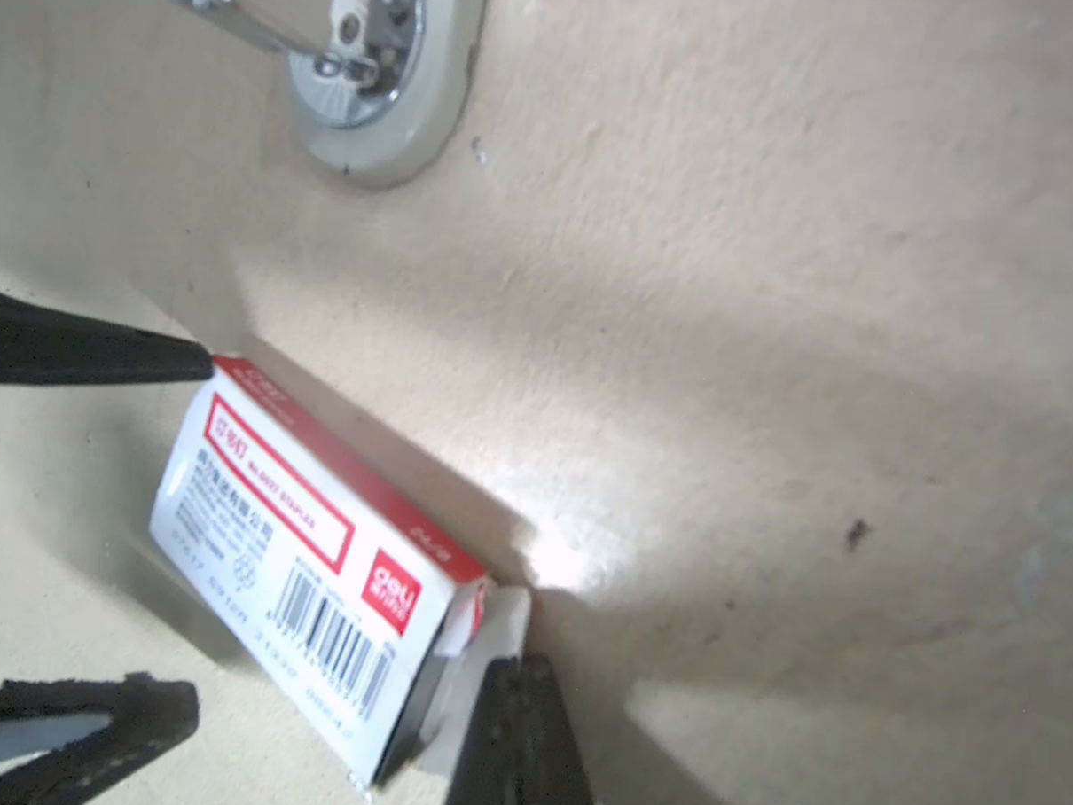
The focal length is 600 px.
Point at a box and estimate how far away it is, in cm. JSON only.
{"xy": [333, 579], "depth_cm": 10.0}
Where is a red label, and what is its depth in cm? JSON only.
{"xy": [393, 590], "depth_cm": 9.5}
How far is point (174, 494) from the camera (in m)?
0.121
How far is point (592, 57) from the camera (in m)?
0.089
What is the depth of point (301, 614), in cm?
10.4
